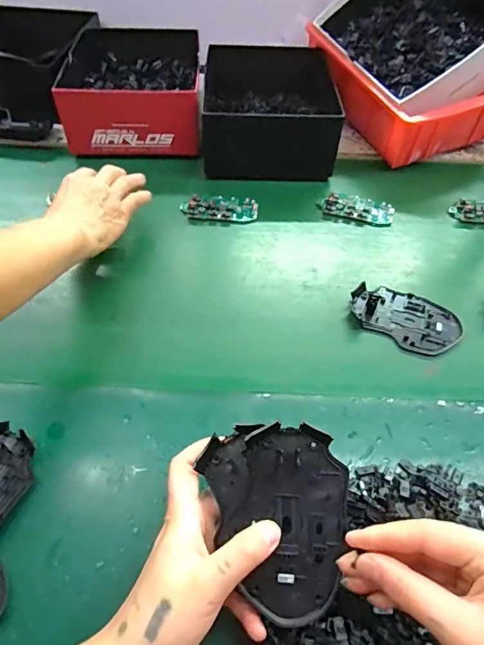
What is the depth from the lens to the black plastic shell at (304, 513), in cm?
28.4
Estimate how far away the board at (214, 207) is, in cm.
56.3
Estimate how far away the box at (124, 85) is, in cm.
67.1
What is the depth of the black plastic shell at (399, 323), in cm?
46.3
